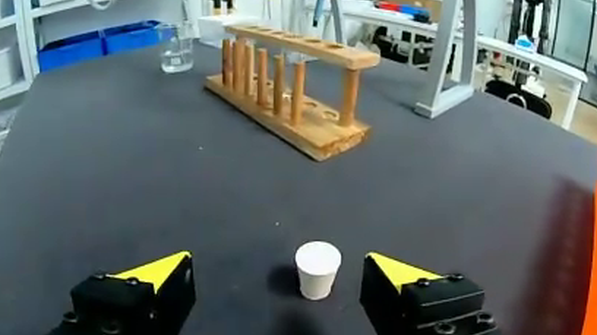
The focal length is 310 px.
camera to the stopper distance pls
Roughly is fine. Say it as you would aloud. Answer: one hundred thirty millimetres
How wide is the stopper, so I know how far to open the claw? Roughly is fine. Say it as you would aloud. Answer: eighteen millimetres
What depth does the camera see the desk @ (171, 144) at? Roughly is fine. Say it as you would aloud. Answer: two hundred eighty-one millimetres
